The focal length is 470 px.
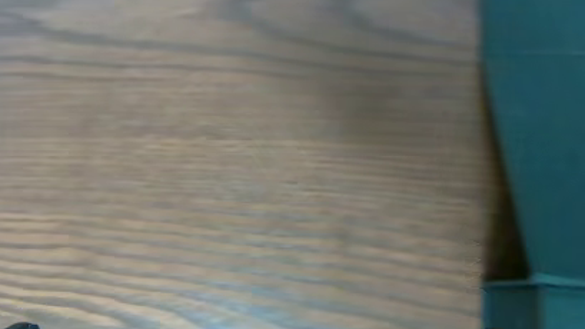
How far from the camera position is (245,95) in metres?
0.360

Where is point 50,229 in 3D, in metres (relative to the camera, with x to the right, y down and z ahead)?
(-0.187, 0.050, 0.343)

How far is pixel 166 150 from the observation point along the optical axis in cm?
35.3

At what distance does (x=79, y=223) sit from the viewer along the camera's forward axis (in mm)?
343

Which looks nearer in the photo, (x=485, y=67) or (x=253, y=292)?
(x=253, y=292)

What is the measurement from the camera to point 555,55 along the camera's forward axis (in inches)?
13.84

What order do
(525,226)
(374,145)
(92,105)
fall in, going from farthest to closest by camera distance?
(92,105) > (374,145) > (525,226)

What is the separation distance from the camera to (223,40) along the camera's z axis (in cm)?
37.2

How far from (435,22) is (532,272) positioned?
0.203 meters

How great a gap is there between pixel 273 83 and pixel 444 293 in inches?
7.63

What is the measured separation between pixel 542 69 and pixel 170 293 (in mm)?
310

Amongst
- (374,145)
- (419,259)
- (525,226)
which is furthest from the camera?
(374,145)

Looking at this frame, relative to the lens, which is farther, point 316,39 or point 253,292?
point 316,39

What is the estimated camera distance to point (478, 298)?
31.4cm

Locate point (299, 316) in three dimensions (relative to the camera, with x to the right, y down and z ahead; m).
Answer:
(0.004, 0.105, 0.317)

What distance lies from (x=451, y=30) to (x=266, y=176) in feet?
0.578

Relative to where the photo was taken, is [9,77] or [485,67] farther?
[9,77]

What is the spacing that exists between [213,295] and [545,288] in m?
0.204

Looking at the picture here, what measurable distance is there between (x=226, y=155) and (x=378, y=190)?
114 mm

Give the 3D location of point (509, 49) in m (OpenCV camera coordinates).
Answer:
(0.157, -0.084, 0.355)

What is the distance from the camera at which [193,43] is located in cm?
37.4

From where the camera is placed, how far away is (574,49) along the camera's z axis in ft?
1.154

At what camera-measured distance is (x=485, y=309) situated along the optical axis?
12.28 inches
